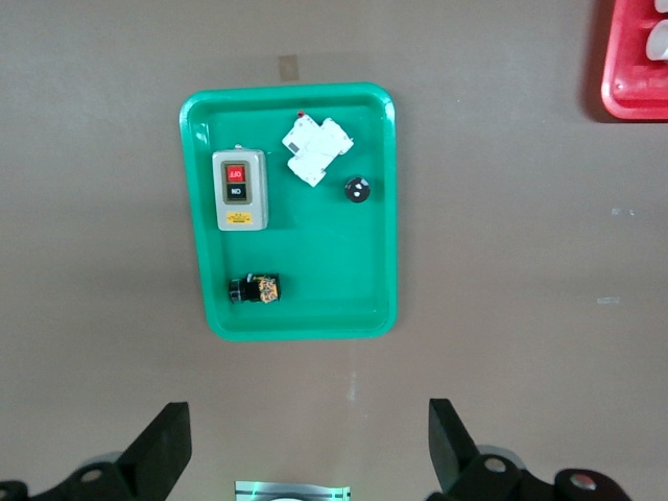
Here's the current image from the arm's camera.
remaining fingertip advance to the green tray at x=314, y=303 (mm)?
417

Is the robot's tool lined up with the green tray, allowing 36 millimetres of error?
no

